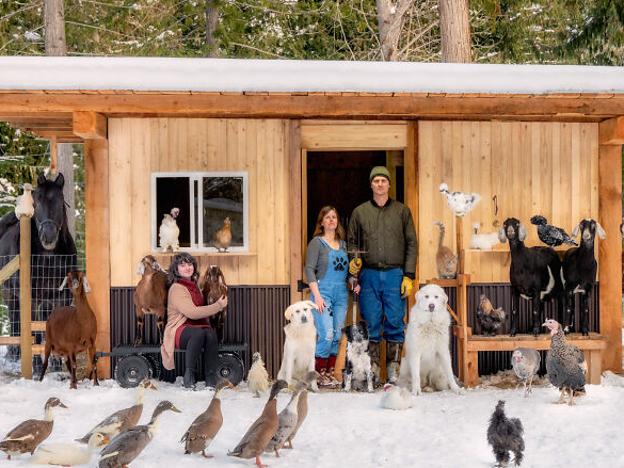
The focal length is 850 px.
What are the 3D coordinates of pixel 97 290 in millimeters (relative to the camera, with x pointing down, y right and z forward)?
(573, -2170, 8681)

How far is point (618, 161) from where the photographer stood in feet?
29.1

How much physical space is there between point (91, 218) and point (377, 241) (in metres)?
2.90

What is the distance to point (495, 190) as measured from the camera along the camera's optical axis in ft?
29.2

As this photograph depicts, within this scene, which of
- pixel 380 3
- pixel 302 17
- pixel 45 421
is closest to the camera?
pixel 45 421

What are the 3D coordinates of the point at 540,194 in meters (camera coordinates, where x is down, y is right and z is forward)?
(-0.42, 2.41, 8.90)

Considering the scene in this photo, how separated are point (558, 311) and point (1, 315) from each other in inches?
409

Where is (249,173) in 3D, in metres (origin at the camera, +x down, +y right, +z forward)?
(-0.63, -0.65, 8.82)

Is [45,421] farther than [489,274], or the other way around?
[489,274]

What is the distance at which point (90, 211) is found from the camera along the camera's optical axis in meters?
8.68

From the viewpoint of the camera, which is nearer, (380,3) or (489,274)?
(489,274)

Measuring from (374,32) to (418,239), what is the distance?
11074mm

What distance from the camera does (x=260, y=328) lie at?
28.8ft

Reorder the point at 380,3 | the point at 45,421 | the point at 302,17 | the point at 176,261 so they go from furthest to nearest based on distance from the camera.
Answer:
the point at 302,17 → the point at 380,3 → the point at 176,261 → the point at 45,421

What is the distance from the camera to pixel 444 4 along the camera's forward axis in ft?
45.1

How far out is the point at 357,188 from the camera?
11726 millimetres

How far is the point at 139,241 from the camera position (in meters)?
8.74

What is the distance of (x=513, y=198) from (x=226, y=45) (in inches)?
399

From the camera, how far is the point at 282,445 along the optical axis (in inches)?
230

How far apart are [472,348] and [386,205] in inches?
64.8

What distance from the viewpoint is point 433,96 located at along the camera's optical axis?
8.22 m

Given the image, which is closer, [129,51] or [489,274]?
[489,274]

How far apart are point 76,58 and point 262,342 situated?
10.9 ft
